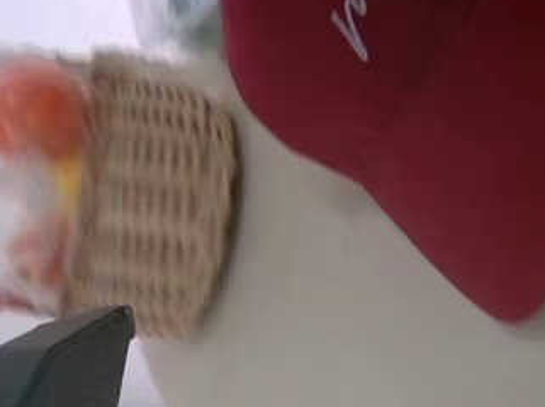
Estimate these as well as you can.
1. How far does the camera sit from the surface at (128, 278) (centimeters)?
50.3 cm
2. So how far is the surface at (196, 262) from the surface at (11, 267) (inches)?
6.0 in
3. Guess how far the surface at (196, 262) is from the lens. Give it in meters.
0.503 m
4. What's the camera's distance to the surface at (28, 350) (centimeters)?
7.7 cm
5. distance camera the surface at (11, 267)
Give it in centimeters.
53.2 cm
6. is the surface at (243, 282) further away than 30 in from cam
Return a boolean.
False
